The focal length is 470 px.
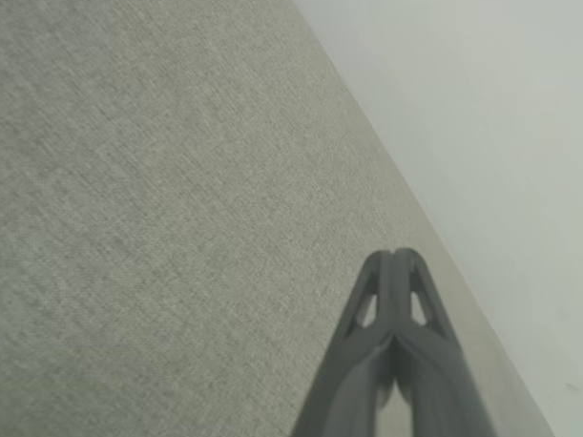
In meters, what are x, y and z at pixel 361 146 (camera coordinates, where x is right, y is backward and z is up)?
(0.056, -0.377, 0.058)

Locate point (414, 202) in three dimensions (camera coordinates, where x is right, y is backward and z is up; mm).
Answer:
(113, -424, 15)

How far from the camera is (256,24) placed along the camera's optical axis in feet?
1.05

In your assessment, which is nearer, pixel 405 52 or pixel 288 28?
pixel 288 28

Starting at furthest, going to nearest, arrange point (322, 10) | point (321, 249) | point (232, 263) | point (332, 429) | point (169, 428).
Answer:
1. point (322, 10)
2. point (321, 249)
3. point (232, 263)
4. point (169, 428)
5. point (332, 429)

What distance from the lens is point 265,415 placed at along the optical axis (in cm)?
21.2

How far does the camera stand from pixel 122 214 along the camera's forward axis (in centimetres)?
19.8

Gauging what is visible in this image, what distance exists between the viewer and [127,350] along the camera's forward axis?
18.1 cm

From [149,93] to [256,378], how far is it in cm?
13.4

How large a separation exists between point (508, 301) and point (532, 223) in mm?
167

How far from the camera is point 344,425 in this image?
0.07 meters

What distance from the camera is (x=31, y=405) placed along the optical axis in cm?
15.7

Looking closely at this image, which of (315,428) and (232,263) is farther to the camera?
(232,263)

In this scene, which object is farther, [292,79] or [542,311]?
[542,311]

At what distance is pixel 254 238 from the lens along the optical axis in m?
0.24

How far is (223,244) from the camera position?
227 millimetres

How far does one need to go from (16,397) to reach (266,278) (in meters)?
0.11

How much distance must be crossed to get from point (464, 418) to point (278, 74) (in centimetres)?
28.5

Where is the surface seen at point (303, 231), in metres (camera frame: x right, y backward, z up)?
(0.008, -0.274, -0.007)

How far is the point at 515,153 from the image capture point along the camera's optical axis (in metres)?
0.60

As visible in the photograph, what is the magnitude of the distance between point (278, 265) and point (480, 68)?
456 millimetres

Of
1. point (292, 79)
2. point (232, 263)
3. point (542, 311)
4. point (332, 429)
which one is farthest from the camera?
point (542, 311)

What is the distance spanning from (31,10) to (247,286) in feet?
0.44
